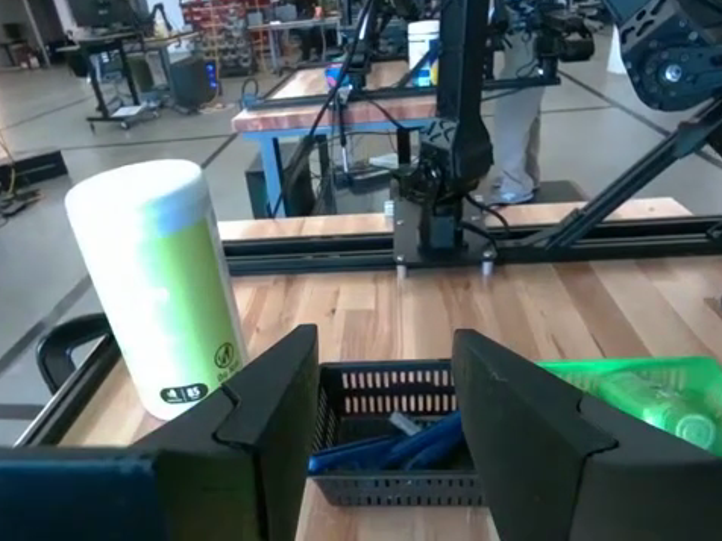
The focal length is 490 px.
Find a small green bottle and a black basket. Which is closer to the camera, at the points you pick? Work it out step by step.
Small green bottle: pixel (640, 397), depth ~ 35.4 cm
Black basket: pixel (375, 388), depth ~ 42.2 cm
Compare the depths: 35.4 < 42.2
Closer: small green bottle
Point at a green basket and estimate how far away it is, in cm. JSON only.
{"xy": [695, 376], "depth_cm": 37.6}
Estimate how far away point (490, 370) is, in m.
0.085
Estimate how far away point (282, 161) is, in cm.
188.7
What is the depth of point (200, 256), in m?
0.391
